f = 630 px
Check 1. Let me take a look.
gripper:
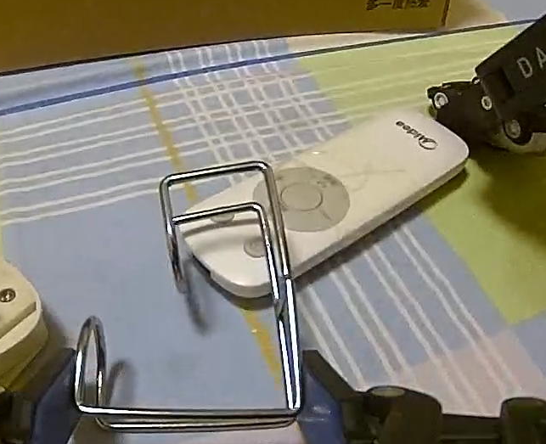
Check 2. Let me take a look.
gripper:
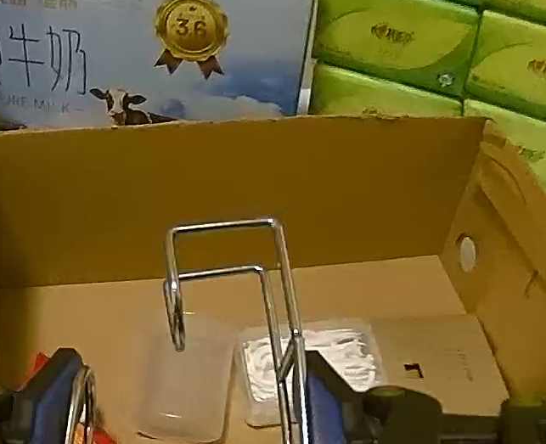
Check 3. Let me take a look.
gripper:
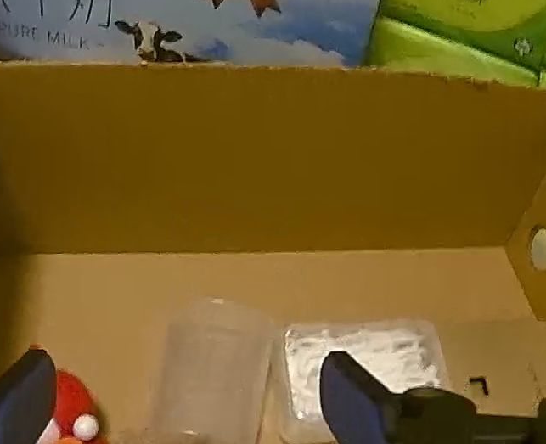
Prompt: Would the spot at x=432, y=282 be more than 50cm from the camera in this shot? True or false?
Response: false

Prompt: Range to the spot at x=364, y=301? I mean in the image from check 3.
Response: 35.7cm from the camera.

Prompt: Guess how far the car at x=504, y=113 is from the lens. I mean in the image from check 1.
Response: The car at x=504, y=113 sits about 18.3cm away.

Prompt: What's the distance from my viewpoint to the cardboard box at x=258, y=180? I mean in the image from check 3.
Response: The cardboard box at x=258, y=180 sits about 32.5cm away.

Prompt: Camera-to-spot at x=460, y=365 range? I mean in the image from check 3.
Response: Roughly 32.7cm.

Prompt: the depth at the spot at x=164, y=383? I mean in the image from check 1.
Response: It's about 17.0cm away.

